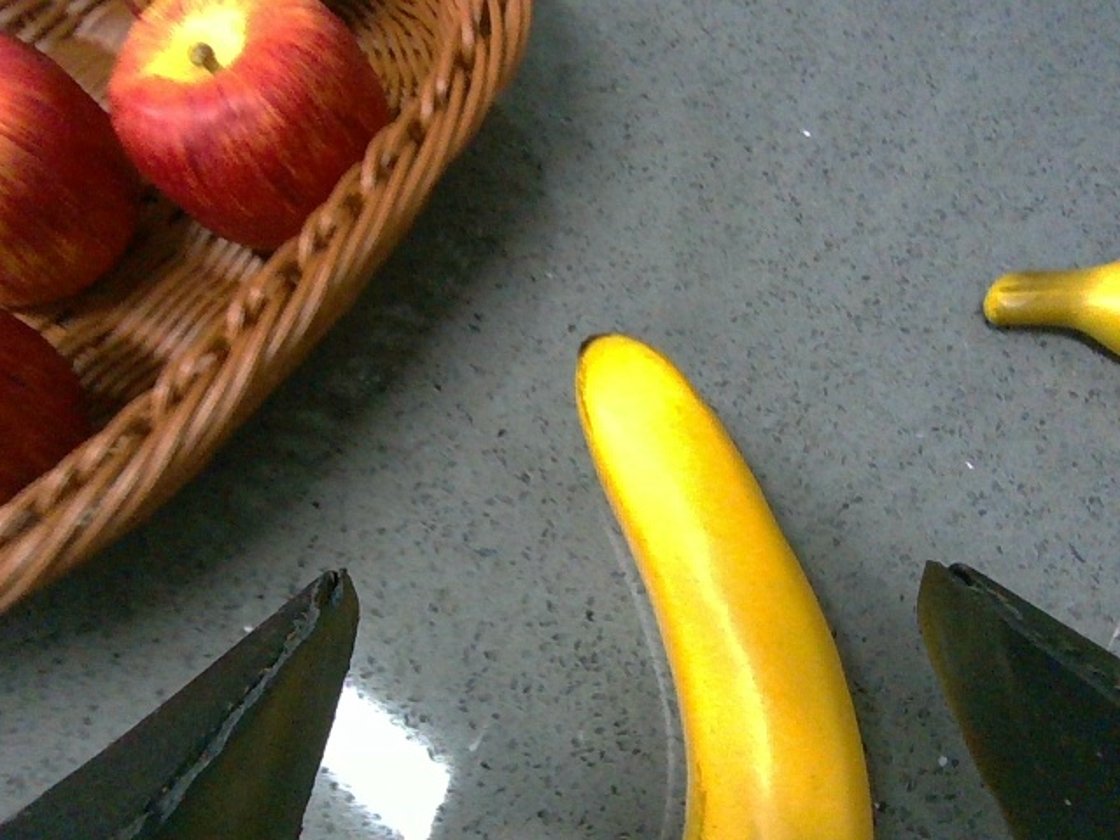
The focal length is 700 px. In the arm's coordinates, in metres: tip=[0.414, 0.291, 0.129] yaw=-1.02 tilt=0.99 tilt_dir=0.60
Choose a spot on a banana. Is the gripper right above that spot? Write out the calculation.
Banana: at (718, 580)
Going straight down, the gripper lands at: (613, 673)
Gap right in the image ≈ 0.023 m
Gap up in the image ≈ 0.014 m
Image right, in the arm's axes = (cos(yaw), sin(yaw)) = (cos(-1.02), sin(-1.02)) = (0.523, -0.852)
Image up, in the arm's axes = (-sin(yaw), cos(yaw)) = (0.852, 0.523)
Move = gap right * image right + gap up * image up = 0.023 * (0.523, -0.852) + 0.014 * (0.852, 0.523) = (0.024, -0.012) m
Target = tip + move = (0.414, 0.291) + (0.024, -0.012) = (0.438, 0.279) m
Length of the move = sqrt(0.024^2 + (-0.012)^2) = 0.027 m
Lined up (within 0.02 m)? 0.027 >= 0.02, so no
